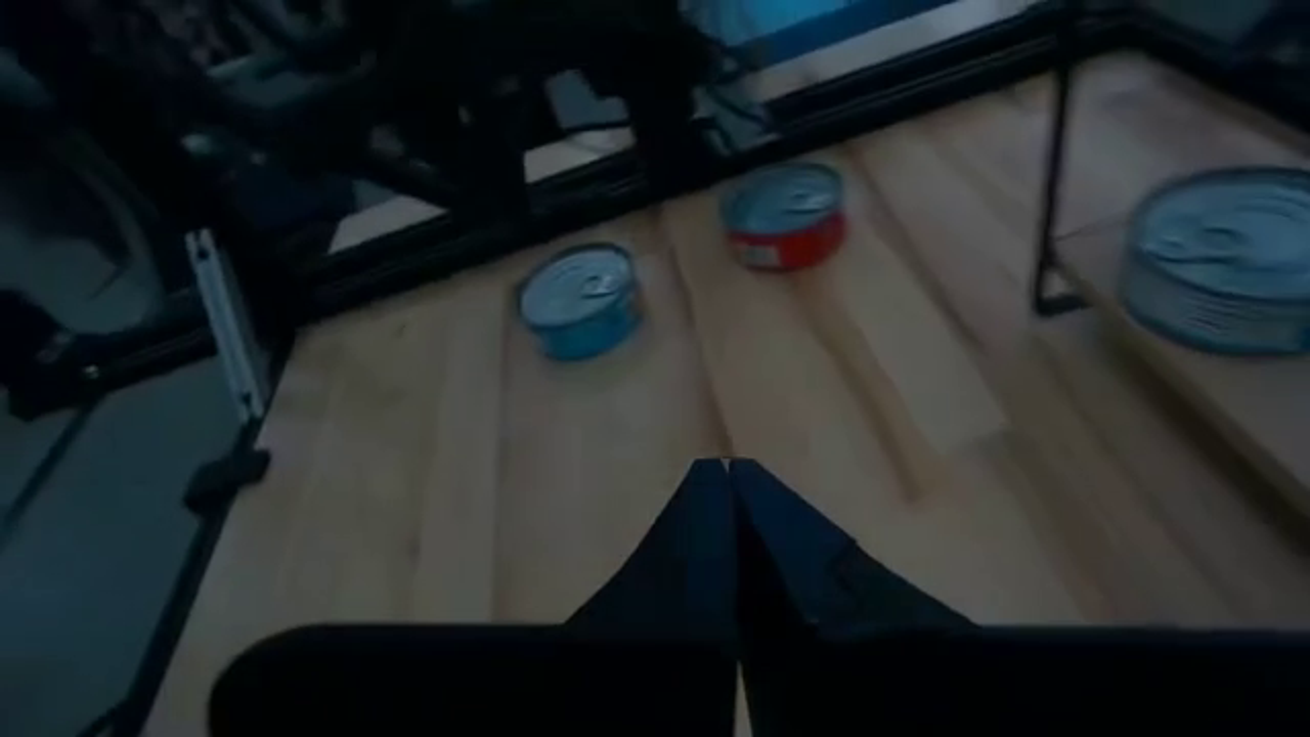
1. Ignore everything else; how wide is the blue tin seen at column 580, row 297 in cm? Roughly is fine.
8 centimeters
2. How much is the width of the red tin seen at column 784, row 211 in cm? Roughly is fine.
8 centimeters
3. Estimate the true distance between the red tin seen at column 784, row 211 and the blue tin seen at column 580, row 297. Use cm. Roughly is fine.
15 centimeters
